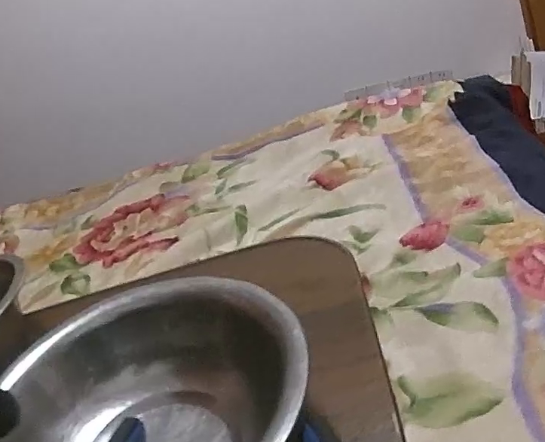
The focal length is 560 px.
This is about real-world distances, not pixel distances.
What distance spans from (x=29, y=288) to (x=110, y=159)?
1.130 m

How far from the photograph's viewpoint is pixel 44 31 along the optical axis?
1.835 m

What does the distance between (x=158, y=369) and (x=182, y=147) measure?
191.0 centimetres

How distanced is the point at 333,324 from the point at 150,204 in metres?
1.001

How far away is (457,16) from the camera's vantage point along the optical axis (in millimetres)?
1846

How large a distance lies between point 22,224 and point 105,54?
85.8cm

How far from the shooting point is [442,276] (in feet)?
2.214

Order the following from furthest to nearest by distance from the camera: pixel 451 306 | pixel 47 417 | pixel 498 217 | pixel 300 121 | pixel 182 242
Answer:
pixel 300 121 → pixel 182 242 → pixel 498 217 → pixel 451 306 → pixel 47 417

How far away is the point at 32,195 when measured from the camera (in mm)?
2114

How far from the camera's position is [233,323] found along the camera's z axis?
0.178m

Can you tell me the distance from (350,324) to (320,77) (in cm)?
181.8

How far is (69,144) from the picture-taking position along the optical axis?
203.0 centimetres

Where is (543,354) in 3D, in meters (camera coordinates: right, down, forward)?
(0.276, 0.125, 0.506)

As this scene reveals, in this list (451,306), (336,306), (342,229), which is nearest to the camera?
(336,306)

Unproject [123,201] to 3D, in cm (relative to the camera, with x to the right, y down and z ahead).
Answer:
(-33.8, -4.9, 124.3)

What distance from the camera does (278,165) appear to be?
1.150 meters

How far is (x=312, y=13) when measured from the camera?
6.076 feet

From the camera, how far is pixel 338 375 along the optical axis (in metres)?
0.200

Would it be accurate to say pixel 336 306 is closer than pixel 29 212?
Yes

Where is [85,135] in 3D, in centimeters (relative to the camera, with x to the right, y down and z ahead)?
(-69.6, -33.9, 201.7)

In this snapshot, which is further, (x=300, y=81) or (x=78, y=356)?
(x=300, y=81)

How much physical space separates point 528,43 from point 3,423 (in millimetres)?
2064

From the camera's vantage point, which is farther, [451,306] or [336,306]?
[451,306]
